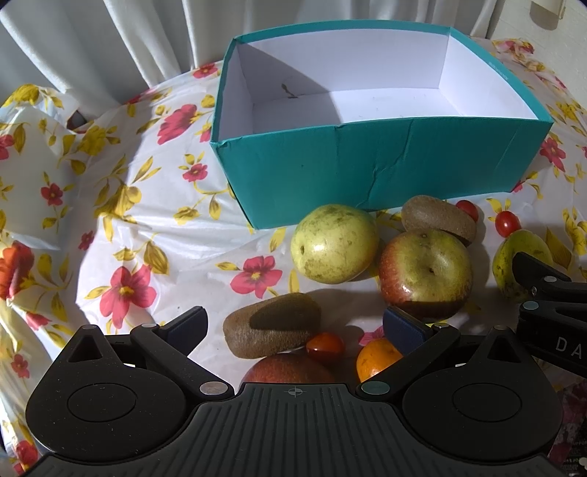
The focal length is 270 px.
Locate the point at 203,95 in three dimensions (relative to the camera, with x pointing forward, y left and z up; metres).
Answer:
(0.385, 0.148, 0.239)

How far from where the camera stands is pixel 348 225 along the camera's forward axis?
178mm

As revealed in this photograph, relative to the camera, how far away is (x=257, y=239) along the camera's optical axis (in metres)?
0.25

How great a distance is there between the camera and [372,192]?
21.3 centimetres

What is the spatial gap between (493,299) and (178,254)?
30.0 cm

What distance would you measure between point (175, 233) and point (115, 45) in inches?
15.76

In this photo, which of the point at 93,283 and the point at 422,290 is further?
the point at 93,283

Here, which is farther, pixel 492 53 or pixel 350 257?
pixel 492 53

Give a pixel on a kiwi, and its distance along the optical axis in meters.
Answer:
(271, 324), 0.174 meters

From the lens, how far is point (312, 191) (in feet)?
0.68

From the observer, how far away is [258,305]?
0.626ft

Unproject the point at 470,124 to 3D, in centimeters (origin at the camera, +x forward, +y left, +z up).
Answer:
(14.6, -12.0, 8.0)

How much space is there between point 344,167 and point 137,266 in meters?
0.22

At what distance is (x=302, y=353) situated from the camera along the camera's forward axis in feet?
0.59

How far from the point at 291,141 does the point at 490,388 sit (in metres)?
0.16

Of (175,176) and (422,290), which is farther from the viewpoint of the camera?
(175,176)

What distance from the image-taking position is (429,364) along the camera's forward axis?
68 mm

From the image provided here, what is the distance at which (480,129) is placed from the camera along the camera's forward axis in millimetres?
149
